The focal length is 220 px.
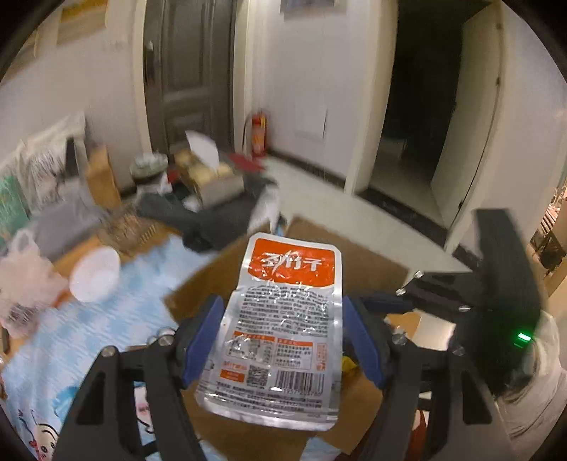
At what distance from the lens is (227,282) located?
0.206 meters

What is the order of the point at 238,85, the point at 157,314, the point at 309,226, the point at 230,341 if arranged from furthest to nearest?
the point at 238,85 → the point at 157,314 → the point at 309,226 → the point at 230,341

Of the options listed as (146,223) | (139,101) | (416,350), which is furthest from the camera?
(139,101)

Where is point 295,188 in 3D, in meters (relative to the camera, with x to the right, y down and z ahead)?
(0.097, -0.394, 1.614)

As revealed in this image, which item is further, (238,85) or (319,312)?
(238,85)

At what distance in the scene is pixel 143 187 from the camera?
1.082 metres

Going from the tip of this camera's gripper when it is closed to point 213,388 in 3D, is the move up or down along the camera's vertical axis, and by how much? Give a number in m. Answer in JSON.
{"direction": "down", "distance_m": 0.042}

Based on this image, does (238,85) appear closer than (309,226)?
No

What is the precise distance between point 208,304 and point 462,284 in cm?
20.1

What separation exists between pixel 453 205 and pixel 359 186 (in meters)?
0.791

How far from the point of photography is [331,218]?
1.345 m

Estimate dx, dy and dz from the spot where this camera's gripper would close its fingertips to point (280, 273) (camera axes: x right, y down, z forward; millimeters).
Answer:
(-1, -14, 9)

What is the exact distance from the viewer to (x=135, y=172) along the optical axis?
109.7cm

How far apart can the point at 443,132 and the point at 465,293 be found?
247.0cm

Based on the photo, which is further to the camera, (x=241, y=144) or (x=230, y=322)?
(x=241, y=144)

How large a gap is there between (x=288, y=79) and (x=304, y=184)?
3.021ft

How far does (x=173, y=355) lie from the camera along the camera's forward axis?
0.220 ft

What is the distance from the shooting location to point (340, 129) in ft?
4.551

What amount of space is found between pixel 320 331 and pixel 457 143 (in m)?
2.123

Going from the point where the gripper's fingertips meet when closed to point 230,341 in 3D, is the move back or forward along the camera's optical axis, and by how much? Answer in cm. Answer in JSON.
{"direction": "back", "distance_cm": 2.1}

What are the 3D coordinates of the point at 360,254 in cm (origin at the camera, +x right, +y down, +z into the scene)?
(8.6, 1.5, 22.8)

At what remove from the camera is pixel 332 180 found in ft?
5.485

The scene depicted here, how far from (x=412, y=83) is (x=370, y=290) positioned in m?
2.557

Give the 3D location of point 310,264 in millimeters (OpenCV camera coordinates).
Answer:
(19, 16, 145)

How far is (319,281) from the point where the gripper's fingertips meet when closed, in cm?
2.6

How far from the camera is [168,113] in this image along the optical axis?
147.6 centimetres

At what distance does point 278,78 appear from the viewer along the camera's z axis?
148.4 cm
